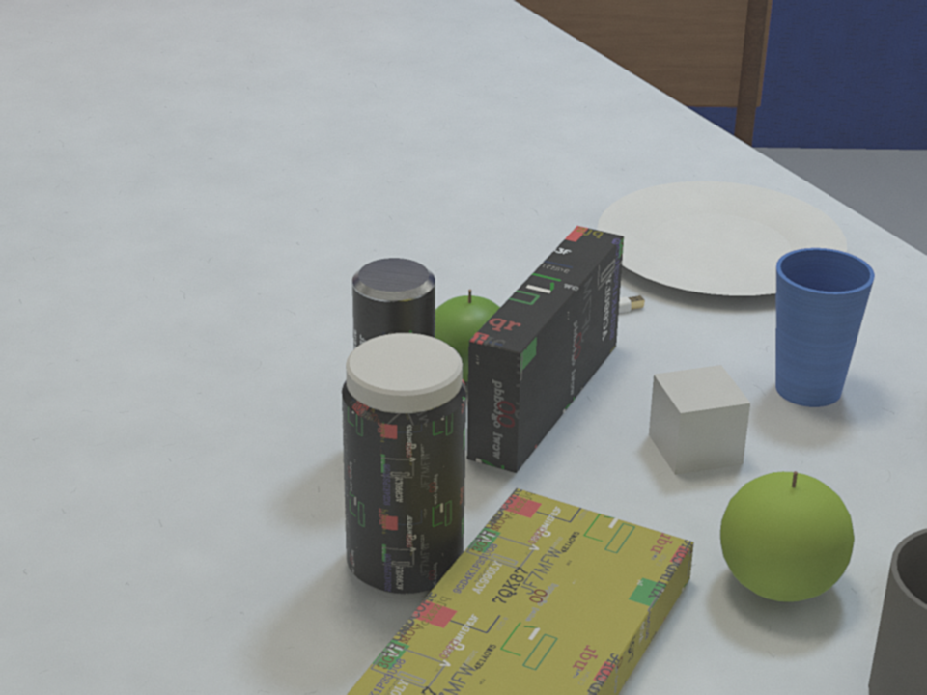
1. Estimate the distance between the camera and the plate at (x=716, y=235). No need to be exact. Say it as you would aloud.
One hundred forty-one centimetres.
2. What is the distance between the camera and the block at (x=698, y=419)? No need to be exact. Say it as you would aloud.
One hundred ten centimetres.
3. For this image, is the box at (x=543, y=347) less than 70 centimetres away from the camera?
No.
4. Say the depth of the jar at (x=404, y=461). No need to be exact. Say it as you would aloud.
Ninety-five centimetres.
